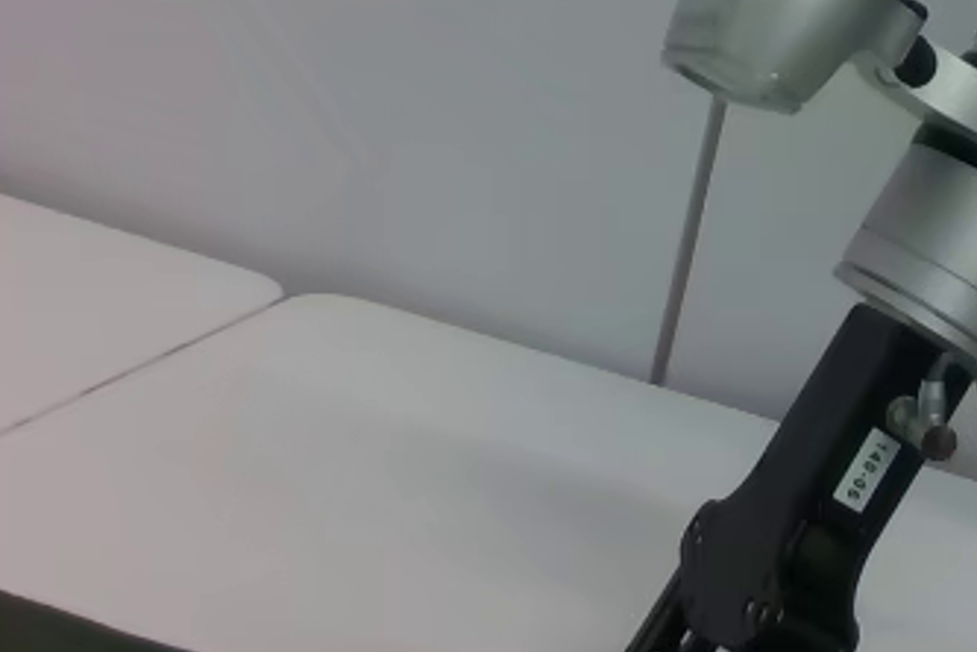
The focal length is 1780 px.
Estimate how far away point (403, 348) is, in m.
0.792
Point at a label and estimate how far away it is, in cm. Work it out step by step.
Pixel: (866, 471)
Endpoints: (846, 506), (887, 436)
Size in the image = sqrt((887 - 846)**2 + (506 - 436)**2) = 81 px
Physical size ~ 2.1 cm
Depth = focal length * physical size / size in the image = 1780 * 2.1 / 81 = 46.1 cm
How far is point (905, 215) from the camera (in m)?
0.463
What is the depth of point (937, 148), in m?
0.468
